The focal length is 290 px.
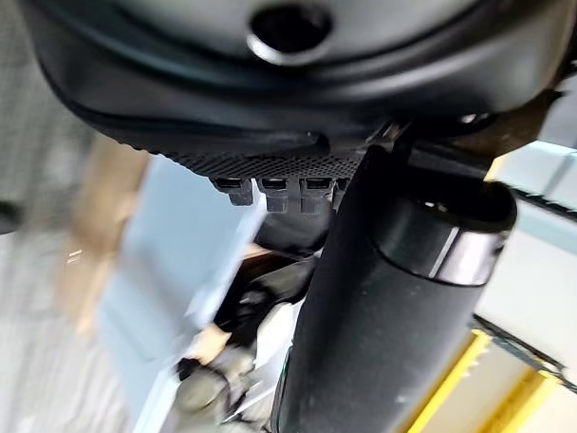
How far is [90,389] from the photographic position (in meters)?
0.84

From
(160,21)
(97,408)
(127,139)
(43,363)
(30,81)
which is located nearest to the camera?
(160,21)

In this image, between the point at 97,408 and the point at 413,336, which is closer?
the point at 413,336

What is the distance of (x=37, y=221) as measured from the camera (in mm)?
586

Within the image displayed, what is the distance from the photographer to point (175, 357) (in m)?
0.39

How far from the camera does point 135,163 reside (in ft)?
1.86

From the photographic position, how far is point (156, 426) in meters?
0.41

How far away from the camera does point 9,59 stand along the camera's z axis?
468 millimetres

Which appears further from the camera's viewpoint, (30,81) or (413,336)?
(30,81)

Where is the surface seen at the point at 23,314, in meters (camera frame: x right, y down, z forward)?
(-0.577, 0.215, 0.634)

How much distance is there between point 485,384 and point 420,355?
1.85 metres

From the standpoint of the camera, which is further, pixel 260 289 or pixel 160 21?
pixel 260 289

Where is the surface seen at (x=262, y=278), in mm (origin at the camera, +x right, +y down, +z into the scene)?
(-47, 115, 517)

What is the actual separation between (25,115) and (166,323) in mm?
434

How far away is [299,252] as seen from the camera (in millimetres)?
567

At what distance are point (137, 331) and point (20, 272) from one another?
1.118ft

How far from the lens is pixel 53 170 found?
57.2 centimetres

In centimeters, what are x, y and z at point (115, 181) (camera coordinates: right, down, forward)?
(-34.1, -6.7, 58.8)

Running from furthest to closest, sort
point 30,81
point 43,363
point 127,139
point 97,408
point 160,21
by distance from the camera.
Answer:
point 97,408 > point 43,363 > point 30,81 > point 127,139 > point 160,21

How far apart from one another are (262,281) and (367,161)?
1.568ft

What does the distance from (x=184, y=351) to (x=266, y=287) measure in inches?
7.01

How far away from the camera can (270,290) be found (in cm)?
53.5
